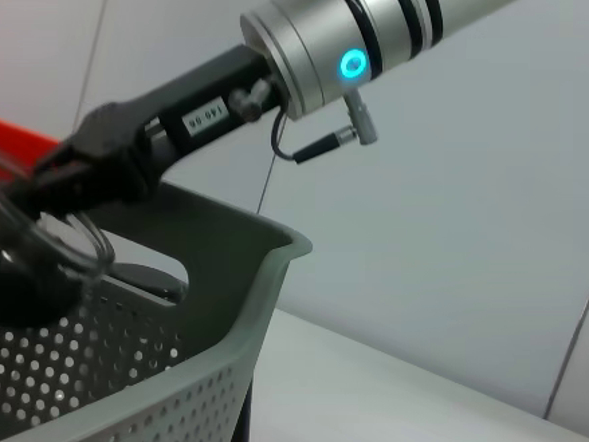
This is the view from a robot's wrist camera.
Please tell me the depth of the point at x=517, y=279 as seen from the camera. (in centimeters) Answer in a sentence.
It's 86.6 centimeters away.
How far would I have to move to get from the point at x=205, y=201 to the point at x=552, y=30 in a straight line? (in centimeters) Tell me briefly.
roughly 55.2 centimeters
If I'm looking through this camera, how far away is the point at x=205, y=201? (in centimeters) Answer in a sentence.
It's about 42.3 centimeters away.
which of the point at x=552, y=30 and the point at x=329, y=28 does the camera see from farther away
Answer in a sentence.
That's the point at x=552, y=30.
